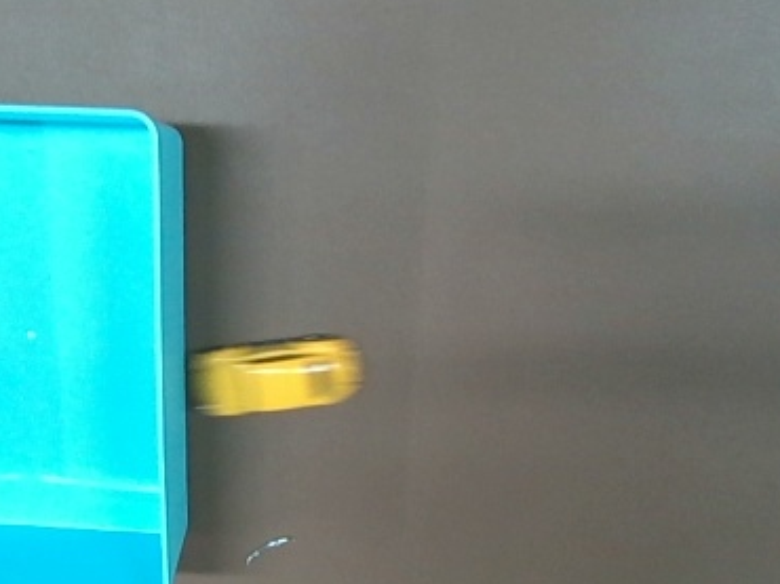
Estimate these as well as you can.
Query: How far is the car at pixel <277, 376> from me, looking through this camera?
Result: Looks like 575 millimeters.
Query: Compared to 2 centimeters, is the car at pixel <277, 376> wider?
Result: yes
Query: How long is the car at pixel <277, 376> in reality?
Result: 121 millimeters, roughly.
